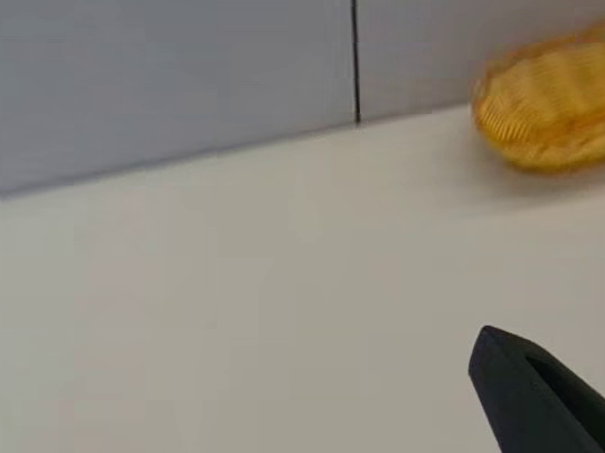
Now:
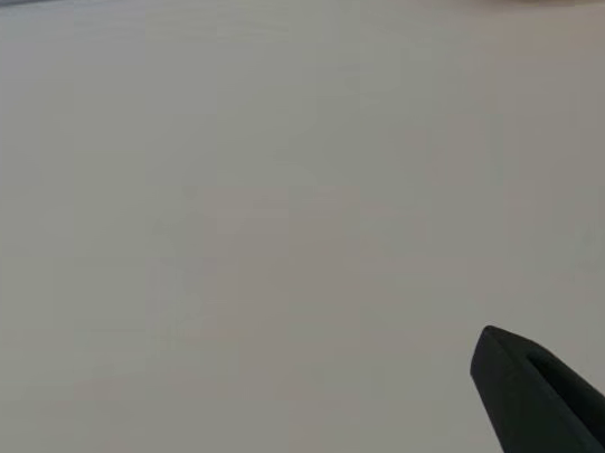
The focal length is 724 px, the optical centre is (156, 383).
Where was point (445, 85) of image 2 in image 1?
[461, 314]
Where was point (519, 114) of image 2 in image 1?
hidden
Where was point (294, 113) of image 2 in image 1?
[340, 348]
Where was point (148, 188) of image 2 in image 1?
[234, 443]
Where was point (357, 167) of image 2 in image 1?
[392, 422]
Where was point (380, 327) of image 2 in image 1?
out of view
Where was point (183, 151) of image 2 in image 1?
[256, 396]
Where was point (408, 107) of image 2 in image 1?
[431, 344]
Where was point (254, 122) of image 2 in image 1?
[308, 358]
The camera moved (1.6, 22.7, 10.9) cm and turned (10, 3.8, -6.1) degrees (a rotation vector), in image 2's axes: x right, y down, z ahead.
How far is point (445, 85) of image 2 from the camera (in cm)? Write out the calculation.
Same point in image 1: (461, 314)
Lens distortion: small
Without the rotation = (461, 314) rotated by (-10, -3.8, 6.1) degrees = (405, 470)
Disparity in y = 470 - 85 = 385 px
Pixels from centre = 470 - 383 = 87 px
Depth = (focal length × move down - pixels from centre × move ahead) / disparity = (724 × 22.7 - 87 × 10.9) / 385 = (16434.8 - 948.3) / 385 = 15486.5 / 385 = 40.2 cm
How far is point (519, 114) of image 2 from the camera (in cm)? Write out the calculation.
Same point in image 1: hidden, so can't triangulate
Depth by eye ≈ 36.7 cm
